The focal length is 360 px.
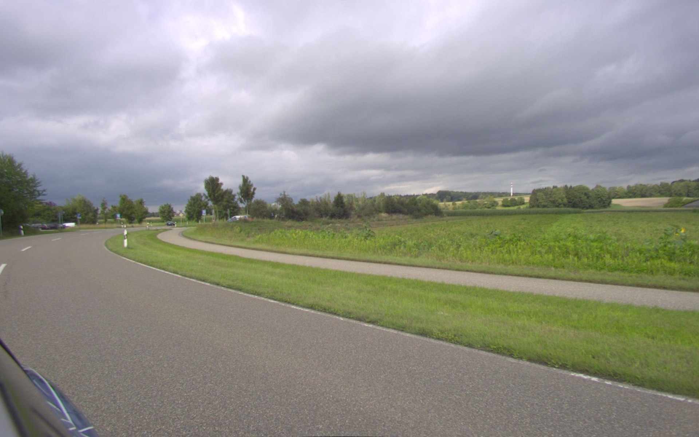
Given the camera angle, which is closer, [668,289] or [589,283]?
[668,289]

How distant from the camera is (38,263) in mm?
14457

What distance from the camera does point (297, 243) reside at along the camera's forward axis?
19.6 m

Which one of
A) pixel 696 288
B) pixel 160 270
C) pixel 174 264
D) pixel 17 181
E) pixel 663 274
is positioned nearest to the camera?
pixel 696 288

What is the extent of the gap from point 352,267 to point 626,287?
24.9ft

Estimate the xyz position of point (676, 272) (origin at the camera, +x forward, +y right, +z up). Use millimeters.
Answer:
(8668, 7923, -1277)

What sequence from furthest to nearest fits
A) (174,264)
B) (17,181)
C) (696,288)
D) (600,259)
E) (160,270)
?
(17,181) → (174,264) → (160,270) → (600,259) → (696,288)

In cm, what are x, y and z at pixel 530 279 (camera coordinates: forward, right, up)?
(955, 492, -159)

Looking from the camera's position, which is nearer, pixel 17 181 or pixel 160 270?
pixel 160 270

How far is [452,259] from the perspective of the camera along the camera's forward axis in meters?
12.8

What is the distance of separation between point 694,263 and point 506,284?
4.98 m

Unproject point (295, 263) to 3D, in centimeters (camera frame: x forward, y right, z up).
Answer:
(1440, -191, -176)

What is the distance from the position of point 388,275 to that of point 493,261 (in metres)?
3.60

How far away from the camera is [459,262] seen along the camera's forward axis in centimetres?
1236

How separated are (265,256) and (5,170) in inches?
1760

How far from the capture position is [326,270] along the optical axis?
1212 cm

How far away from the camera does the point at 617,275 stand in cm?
907

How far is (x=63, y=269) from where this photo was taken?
40.7 ft

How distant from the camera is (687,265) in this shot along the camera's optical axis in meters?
8.65

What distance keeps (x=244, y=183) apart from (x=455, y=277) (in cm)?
5313

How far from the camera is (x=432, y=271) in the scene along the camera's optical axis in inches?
450

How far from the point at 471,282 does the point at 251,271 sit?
21.9 ft

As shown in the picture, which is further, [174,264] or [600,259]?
[174,264]
